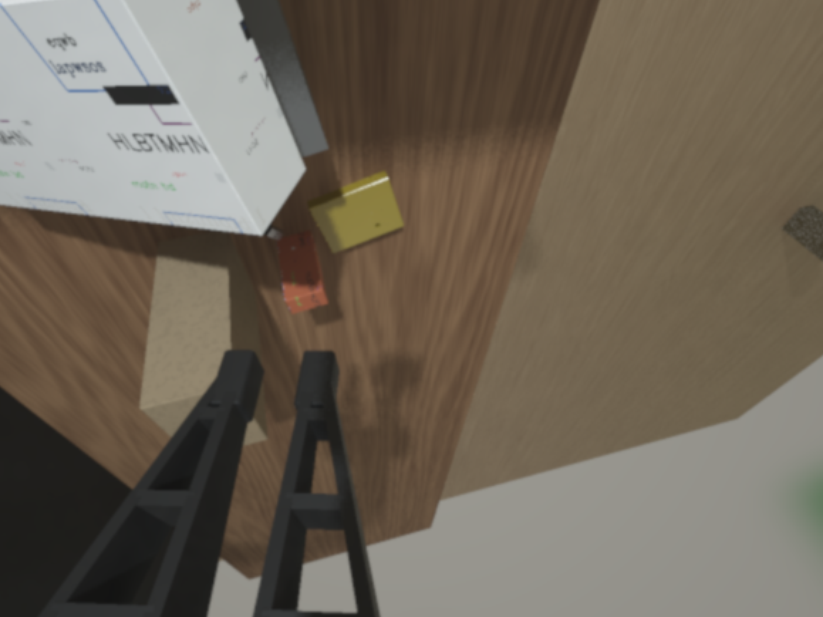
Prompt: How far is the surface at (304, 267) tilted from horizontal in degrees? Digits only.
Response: 90

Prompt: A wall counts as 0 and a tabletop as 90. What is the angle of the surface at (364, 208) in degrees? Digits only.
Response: 90

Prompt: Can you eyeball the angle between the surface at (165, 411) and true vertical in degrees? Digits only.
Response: 89

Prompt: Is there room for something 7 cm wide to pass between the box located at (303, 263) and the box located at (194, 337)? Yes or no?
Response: no

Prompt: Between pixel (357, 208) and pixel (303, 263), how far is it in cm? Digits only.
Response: 6

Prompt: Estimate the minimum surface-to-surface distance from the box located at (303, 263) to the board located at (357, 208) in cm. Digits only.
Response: 1

